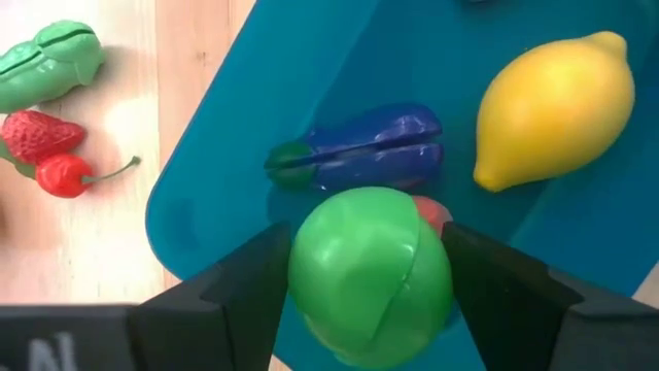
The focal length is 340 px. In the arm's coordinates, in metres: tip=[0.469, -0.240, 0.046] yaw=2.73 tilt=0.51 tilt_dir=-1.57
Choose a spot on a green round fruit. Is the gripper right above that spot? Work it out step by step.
Green round fruit: pixel (368, 270)
Going straight down, the gripper lands at: (361, 241)
Error right in the picture ~ 0.005 m
Error up in the picture ~ -0.006 m
Picture right, in the arm's axes = (cos(yaw), sin(yaw)) = (cos(2.73), sin(2.73)) = (-0.916, 0.400)
Picture up, in the arm's axes = (-sin(yaw), cos(yaw)) = (-0.400, -0.916)
Move = error right * picture right + error up * picture up = 0.005 * (-0.916, 0.400) + (-0.006) * (-0.400, -0.916) = (-0.002, 0.007) m
Target = tip + move = (0.469, -0.240) + (-0.002, 0.007) = (0.467, -0.233) m
Length of the move = sqrt((-0.002)**2 + 0.007**2) = 0.007 m
Lined up (within 0.02 m)? 0.007 < 0.02, so yes
